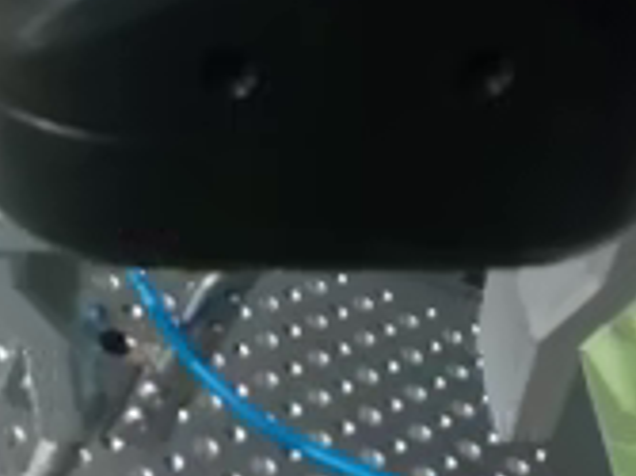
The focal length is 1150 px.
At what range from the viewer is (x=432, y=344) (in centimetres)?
45.0

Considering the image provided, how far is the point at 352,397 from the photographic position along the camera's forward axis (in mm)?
404

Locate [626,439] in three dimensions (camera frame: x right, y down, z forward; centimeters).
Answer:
(12.0, 8.0, 46.2)

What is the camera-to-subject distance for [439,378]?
43.7cm

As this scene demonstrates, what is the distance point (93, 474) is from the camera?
32.6 centimetres

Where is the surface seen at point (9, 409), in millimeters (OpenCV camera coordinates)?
(-90, 50, 330)

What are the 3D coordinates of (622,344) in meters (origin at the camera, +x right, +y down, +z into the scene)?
(0.129, 0.046, 0.505)

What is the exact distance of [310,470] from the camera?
369 mm

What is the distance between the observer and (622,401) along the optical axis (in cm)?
47.9

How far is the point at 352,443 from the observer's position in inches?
15.23

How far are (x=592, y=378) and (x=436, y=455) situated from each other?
10.8 cm

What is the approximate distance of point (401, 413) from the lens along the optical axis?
1.347 feet

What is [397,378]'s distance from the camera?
16.71 inches
